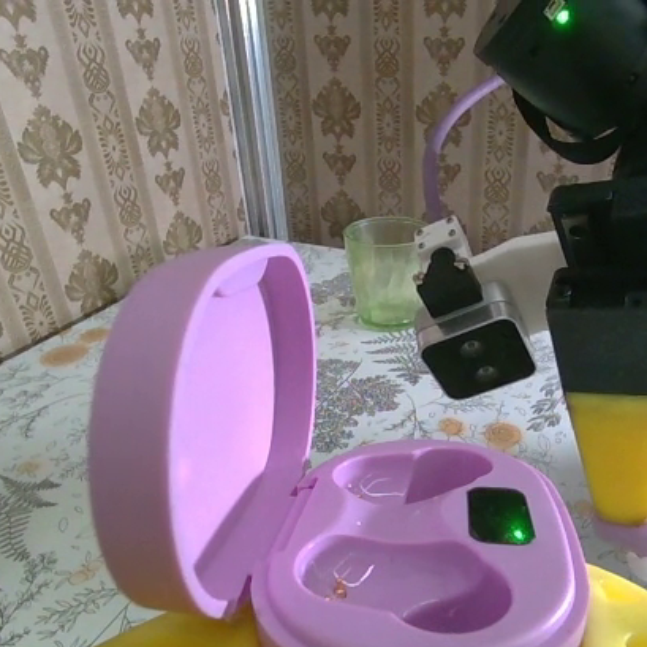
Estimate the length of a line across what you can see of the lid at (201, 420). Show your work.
Actual size ≈ 3.7 cm
Edge pixels: (176, 610), (224, 247)
Size in the image = √((224 - 176)² + (610 - 247)²) = 366 px
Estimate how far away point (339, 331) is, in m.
0.596
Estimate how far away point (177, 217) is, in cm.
73.6
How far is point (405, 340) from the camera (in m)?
0.580
